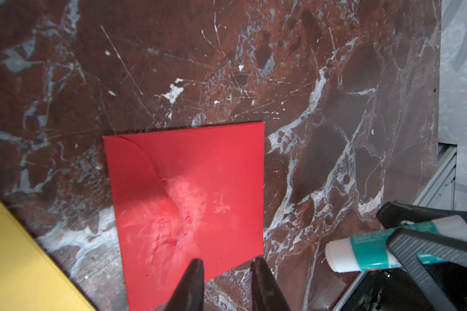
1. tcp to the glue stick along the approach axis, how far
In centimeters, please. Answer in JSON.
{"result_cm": 4.1}
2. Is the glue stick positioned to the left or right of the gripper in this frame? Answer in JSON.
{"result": "right"}
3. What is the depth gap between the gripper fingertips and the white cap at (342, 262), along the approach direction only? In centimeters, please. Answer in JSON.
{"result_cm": 4.2}
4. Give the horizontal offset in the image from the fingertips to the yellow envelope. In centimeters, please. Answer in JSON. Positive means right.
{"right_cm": -10.8}
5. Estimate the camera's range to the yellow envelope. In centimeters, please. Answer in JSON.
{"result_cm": 9.9}
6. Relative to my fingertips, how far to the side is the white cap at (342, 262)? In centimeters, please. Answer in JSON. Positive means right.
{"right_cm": 8.5}
